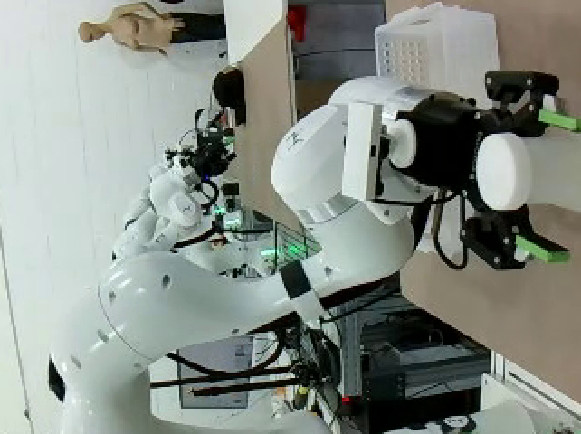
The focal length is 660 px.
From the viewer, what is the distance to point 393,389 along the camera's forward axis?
2.128 meters

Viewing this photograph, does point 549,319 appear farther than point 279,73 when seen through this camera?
No

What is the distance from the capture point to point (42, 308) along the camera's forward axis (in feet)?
15.223

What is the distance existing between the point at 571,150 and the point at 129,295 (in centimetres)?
40.8

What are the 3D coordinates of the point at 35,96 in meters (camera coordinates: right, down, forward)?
(-1.835, -0.909, 4.496)

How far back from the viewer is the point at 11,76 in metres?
4.437

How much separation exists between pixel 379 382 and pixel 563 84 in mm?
1644

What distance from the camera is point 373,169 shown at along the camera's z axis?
0.512 metres

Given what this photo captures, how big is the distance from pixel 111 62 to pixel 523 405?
4.250m

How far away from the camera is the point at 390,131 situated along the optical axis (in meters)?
0.531

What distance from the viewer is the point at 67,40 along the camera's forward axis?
450.3 centimetres

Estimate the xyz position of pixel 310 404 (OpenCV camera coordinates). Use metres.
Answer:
(0.077, 0.665, 2.280)

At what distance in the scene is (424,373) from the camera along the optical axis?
217.7 centimetres

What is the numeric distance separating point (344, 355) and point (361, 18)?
6.439ft

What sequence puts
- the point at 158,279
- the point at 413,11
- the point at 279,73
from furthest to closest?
1. the point at 279,73
2. the point at 413,11
3. the point at 158,279

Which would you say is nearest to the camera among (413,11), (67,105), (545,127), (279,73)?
(545,127)

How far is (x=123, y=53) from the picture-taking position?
181.10 inches

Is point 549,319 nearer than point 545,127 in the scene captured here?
No

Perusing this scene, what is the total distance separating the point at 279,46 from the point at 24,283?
3564 millimetres

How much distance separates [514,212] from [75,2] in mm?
4631

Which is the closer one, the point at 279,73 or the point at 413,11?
the point at 413,11

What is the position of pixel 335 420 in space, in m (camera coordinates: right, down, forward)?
(0.153, 0.653, 2.049)

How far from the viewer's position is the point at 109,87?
4.604 meters
